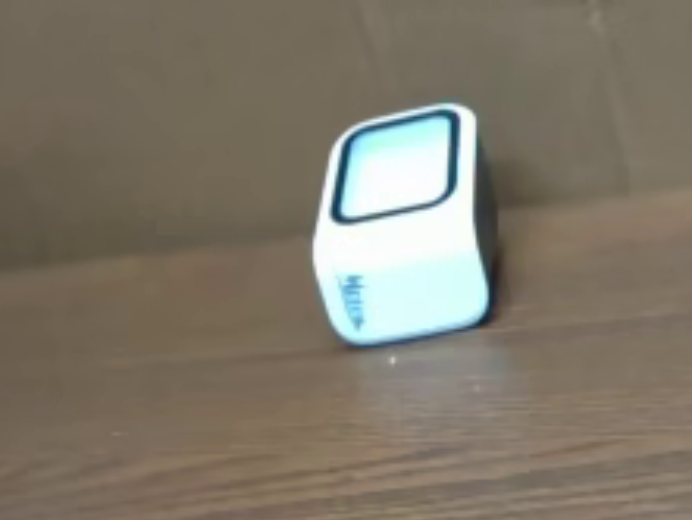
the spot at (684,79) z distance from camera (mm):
582
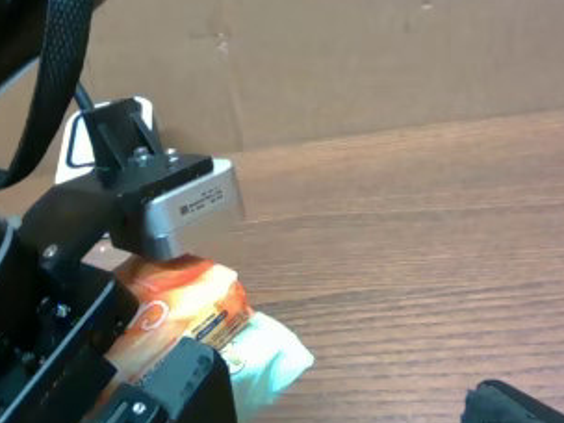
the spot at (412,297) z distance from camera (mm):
394
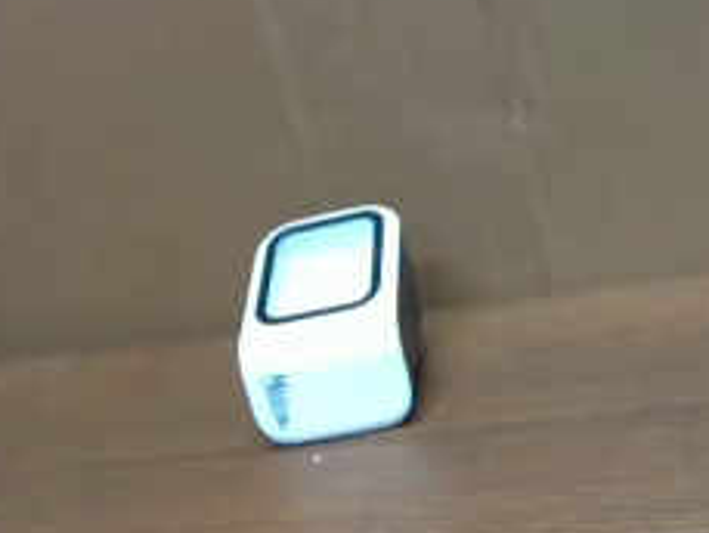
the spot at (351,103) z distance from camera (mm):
645
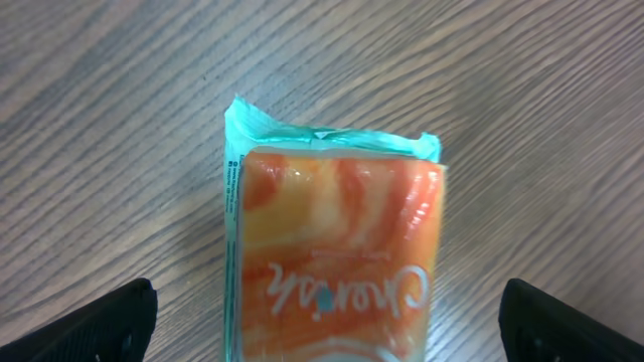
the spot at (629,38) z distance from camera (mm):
244
